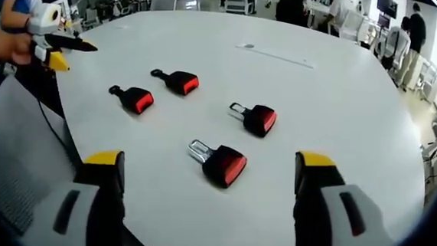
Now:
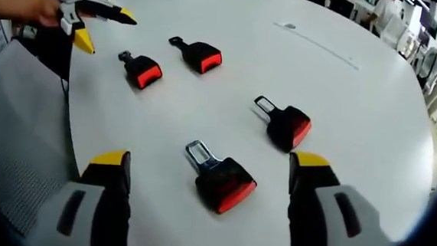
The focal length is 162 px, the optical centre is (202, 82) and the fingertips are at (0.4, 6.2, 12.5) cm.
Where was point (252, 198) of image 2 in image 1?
[246, 171]
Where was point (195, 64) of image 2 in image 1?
[178, 89]
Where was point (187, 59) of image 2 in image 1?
[170, 86]
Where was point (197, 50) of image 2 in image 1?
[177, 78]
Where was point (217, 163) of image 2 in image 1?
[214, 151]
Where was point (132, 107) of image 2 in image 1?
[134, 128]
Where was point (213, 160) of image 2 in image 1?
[210, 150]
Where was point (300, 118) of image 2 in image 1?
[266, 111]
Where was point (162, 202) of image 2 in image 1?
[178, 189]
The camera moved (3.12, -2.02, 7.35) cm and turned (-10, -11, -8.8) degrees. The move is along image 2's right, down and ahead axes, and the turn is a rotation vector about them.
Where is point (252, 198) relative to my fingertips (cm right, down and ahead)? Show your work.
In image 1: (246, 171)
Lens distortion: too large to triangulate
Estimated depth ≈ 13.4 cm
Right of the camera ≈ 5.3 cm
Down from the camera ≈ 12.4 cm
From the fingertips = (right, down, depth) - fingertips = (5.3, 12.4, 13.4) - (0.4, 6.2, 12.5) = (4.9, 6.2, 0.9) cm
Between the fingers? no
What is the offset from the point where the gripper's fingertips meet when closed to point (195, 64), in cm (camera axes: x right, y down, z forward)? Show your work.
In image 1: (178, 89)
Lens distortion: small
With the camera's turn undone = (178, 89) rotated by (10, 11, 8.8) degrees = (211, 59)
Shift in x = 211 - 195 = 16 px
Pixels from centre = 211 - 202 = 9 px
Depth = (focal length · move right - pixels from centre · move ahead) / shift = (162 · 3.12 - 9 · 7.35) / 16 = (505.44 - 66.15) / 16 = 439.29 / 16 = 27.5 cm
Right of the camera = (x - centre x) · depth / focal length = (195 - 202) · 27.5 / 162 = -1.2 cm
Down from the camera = (y - centre y) · depth / focal length = (64 - 82) · 27.5 / 162 = -3.1 cm
From the fingertips = (right, down, depth) - fingertips = (-1.2, -3.1, 27.5) - (0.4, 6.2, 12.5) = (-1.6, -9.3, 15.0) cm
Between the fingers? no
